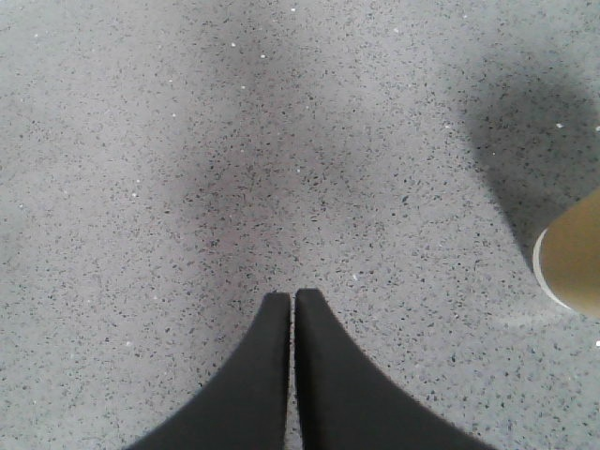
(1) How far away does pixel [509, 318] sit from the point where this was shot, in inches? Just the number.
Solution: 10.9
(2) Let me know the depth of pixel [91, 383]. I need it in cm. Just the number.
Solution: 30.5
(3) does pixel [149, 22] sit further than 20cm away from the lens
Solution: Yes.
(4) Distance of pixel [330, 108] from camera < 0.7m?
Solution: Yes.
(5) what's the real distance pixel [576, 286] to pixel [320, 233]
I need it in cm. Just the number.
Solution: 14.4
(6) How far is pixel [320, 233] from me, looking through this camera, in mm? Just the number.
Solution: 305
